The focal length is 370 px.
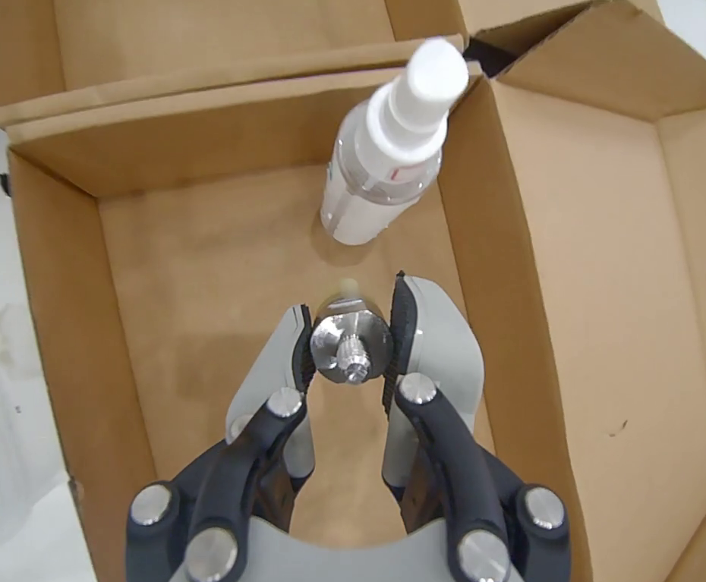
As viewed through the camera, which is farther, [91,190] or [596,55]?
[91,190]

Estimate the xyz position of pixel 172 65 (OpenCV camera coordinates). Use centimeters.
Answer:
(-10.9, -13.5, 22.0)

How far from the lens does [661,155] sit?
273 mm

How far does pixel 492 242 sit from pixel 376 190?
3.67 inches

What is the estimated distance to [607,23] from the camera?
0.513 feet

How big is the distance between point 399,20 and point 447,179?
0.10m

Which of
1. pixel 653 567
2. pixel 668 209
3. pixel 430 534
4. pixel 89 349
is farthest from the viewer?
pixel 668 209

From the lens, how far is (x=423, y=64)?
0.09 m

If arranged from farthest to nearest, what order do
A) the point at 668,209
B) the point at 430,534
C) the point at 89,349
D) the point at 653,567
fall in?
the point at 668,209, the point at 653,567, the point at 89,349, the point at 430,534

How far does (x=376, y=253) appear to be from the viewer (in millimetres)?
229

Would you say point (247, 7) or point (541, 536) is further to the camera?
point (247, 7)

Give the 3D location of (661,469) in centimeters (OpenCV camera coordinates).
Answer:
(19.7, 11.4, 21.0)

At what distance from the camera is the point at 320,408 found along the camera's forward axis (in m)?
0.22

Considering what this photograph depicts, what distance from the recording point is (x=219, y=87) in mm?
159

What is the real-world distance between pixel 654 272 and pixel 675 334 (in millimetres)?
50

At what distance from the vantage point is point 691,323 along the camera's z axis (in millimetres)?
263

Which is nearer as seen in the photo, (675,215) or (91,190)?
(91,190)

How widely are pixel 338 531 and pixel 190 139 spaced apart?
233 millimetres

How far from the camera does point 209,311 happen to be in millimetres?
213

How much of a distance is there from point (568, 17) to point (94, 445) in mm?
286

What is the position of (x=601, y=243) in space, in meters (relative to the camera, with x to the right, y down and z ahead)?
(0.144, -0.028, 0.204)

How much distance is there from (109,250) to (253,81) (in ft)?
0.42

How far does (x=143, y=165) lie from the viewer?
18.7 centimetres
